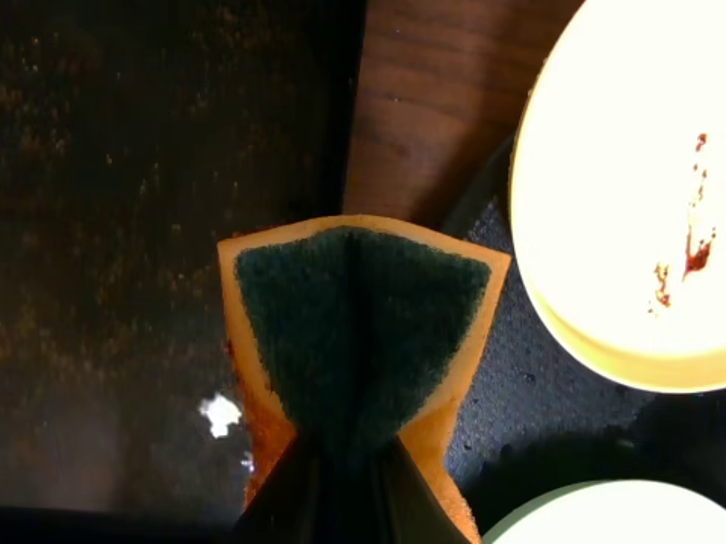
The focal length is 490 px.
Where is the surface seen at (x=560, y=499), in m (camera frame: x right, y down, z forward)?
(0.090, 0.104, 0.226)

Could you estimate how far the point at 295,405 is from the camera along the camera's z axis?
8.4 cm

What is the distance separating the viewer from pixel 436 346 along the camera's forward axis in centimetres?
9.0

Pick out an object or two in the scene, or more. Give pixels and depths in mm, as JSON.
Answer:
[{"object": "yellow plate", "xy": [673, 198], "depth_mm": 212}]

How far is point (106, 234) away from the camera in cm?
19.9

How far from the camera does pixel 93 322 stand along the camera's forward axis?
7.99 inches

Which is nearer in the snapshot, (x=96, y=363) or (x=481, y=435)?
(x=96, y=363)

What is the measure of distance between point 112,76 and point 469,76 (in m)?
0.146

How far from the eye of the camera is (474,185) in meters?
0.216

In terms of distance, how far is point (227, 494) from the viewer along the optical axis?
220 mm

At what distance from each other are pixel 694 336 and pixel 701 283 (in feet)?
0.080

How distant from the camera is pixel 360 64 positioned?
0.204 m

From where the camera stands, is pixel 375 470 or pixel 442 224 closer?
pixel 375 470

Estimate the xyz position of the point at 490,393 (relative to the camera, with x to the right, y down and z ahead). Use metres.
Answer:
(0.058, 0.055, 0.225)

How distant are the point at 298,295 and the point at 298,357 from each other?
0.44 inches

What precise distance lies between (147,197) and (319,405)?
0.151m

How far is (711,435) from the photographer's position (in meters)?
0.241
